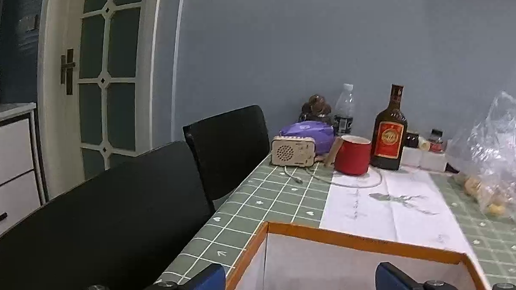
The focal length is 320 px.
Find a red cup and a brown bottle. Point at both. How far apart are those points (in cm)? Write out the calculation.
Red cup: at (352, 160), depth ~ 79.7 cm
Brown bottle: at (389, 124), depth ~ 85.6 cm
Gap across the image ~ 16.4 cm
Depth gap = 85.6 - 79.7 = 5.9 cm
Distance = sqrt(gap across the image**2 + depth gap**2) = sqrt(16.4**2 + 5.9**2) = 17.4 cm
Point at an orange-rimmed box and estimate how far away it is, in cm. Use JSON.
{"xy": [299, 282], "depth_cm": 32.6}
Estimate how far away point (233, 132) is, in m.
0.777
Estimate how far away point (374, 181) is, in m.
0.793
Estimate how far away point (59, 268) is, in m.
0.247
